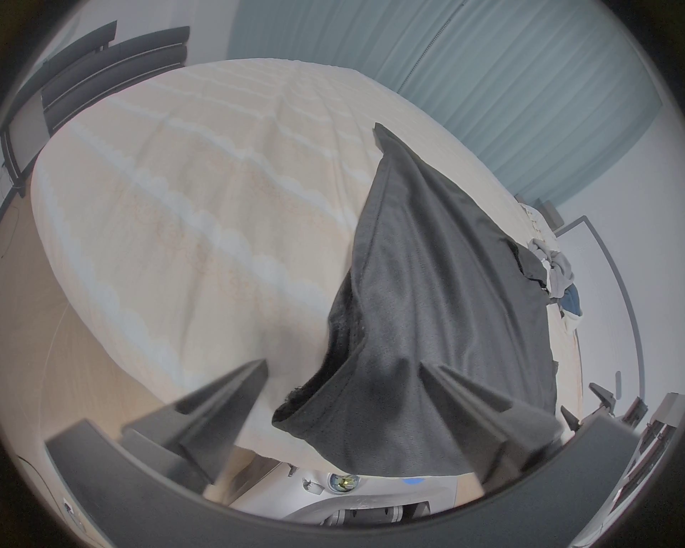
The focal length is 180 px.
Prompt: From the camera, how far is the surface at (387, 206)? Roughly is fine.
Response: 192 millimetres

Prompt: How far away does the surface at (419, 137) sit from the point where this was shot? Roughly is fine.
Response: 387 millimetres

Prompt: Give the depth of the surface at (226, 185) relative to the camera. Roughly is fine.
Response: 118 millimetres

Prompt: Guess how far the surface at (334, 171) is from the lens. Roughly is fine.
Response: 174 millimetres

Prompt: The surface at (387, 206) and the surface at (226, 185): distance? Roughly is fine.
Response: 156 millimetres

Prompt: What's the camera depth reading for the surface at (202, 142)? Roughly is fine.
Response: 123 millimetres

